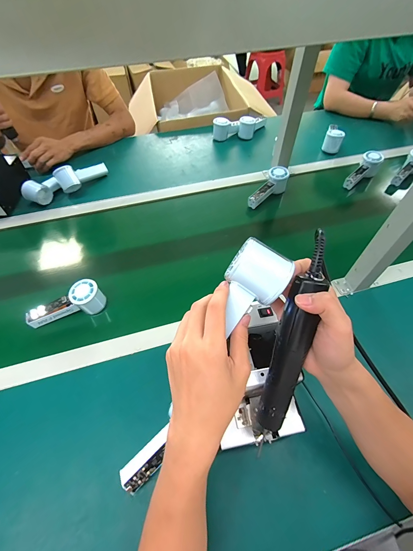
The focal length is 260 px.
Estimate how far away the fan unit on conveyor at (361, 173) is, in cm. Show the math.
Edge pixels: (378, 151), (350, 190)
Physical size across the line of sight ≈ 15.1 cm
Apparent size = sqrt((378 - 350)^2 + (190 - 151)^2) = 48 px
Depth = focal length * physical size / apparent size = 260 * 15.1 / 48 = 81.8 cm
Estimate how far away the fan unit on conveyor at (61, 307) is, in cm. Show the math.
Edge pixels: (28, 325), (97, 284)
Physical size across the line of sight ≈ 16.7 cm
Apparent size = sqrt((97 - 28)^2 + (325 - 284)^2) = 80 px
Depth = focal length * physical size / apparent size = 260 * 16.7 / 80 = 54.3 cm
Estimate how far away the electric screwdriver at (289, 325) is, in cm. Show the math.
Edge pixels: (324, 235), (259, 446)
Physical size across the line of sight ≈ 25.6 cm
Apparent size = sqrt((324 - 259)^2 + (446 - 235)^2) = 221 px
Depth = focal length * physical size / apparent size = 260 * 25.6 / 221 = 30.1 cm
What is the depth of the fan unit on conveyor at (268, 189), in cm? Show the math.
Edge pixels: (285, 167), (253, 209)
Physical size across the line of sight ≈ 15.5 cm
Apparent size = sqrt((285 - 253)^2 + (209 - 167)^2) = 53 px
Depth = focal length * physical size / apparent size = 260 * 15.5 / 53 = 76.0 cm
